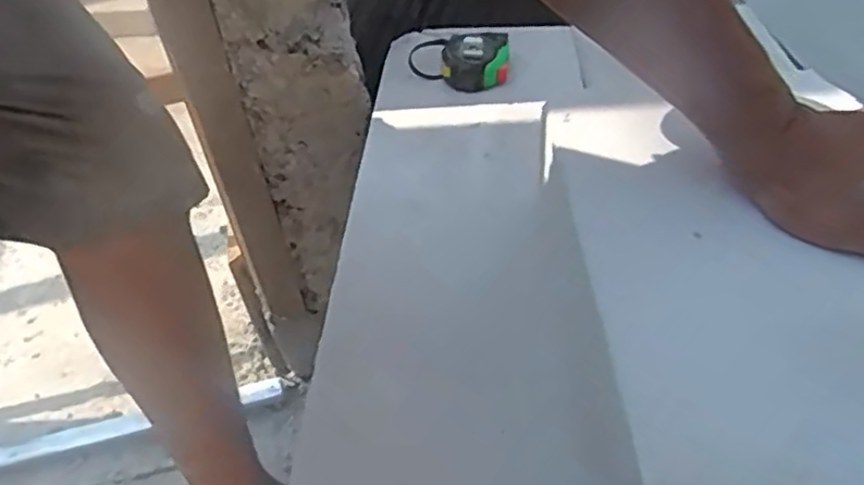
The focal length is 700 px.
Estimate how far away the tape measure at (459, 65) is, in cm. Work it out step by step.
Opposite edges: (408, 63), (509, 57)
Real span ≈ 9.9 cm
Apparent span = sqrt((509 - 408)^2 + (63 - 57)^2) = 101 px
Distance from the camera = focal length * real span / apparent span = 700 * 9.9 / 101 = 68.6 cm
